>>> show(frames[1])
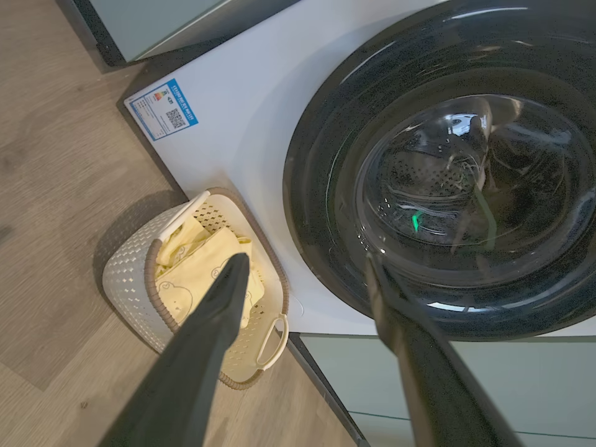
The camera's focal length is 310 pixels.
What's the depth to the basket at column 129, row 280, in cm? 38.3 cm
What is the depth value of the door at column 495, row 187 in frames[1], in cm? 39.5 cm
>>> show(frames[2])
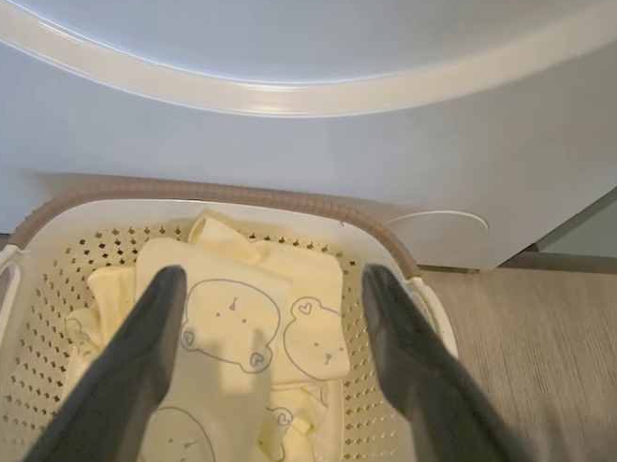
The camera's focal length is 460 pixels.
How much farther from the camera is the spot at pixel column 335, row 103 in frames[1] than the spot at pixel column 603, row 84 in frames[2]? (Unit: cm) 8.9 cm
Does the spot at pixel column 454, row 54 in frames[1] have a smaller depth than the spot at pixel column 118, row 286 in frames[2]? yes
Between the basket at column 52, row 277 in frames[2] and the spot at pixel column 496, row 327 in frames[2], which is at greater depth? the spot at pixel column 496, row 327 in frames[2]
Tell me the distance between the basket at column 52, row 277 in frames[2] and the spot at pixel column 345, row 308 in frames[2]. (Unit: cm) 22.4 cm
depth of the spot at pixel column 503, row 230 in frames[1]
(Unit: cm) 42.4 cm
